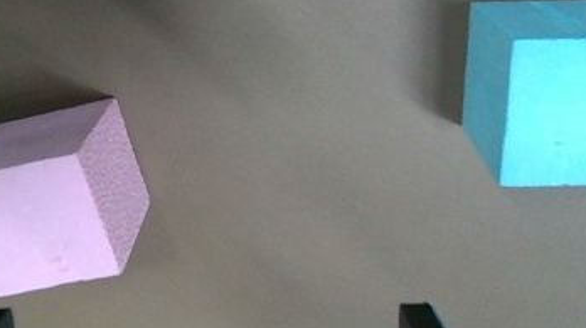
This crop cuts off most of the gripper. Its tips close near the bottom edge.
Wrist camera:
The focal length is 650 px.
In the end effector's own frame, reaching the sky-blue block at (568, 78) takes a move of 12.7 cm to the right, 5.0 cm up and 7.8 cm forward.
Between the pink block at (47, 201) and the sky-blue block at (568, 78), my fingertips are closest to the pink block.
